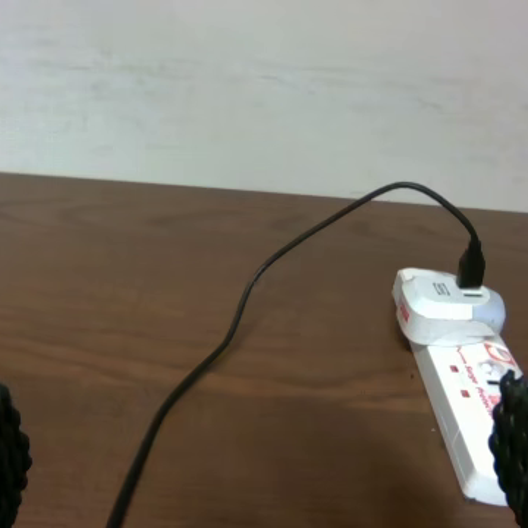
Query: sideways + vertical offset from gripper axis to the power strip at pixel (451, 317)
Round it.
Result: right: 14 centimetres, down: 10 centimetres
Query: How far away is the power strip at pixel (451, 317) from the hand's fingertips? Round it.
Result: 27 centimetres
